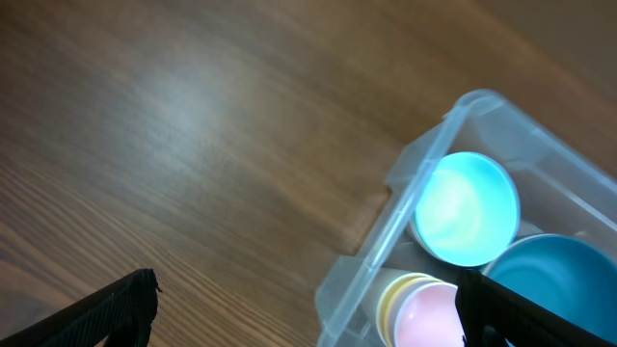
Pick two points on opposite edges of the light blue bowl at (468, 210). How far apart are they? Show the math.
Real size ≈ 12.0 cm
Opposite edges: (445, 260), (495, 161)
Apparent size = √((495 - 445)² + (260 - 161)²) = 111 px
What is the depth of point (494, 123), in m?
0.290
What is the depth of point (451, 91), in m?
0.421
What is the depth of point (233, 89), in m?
0.376
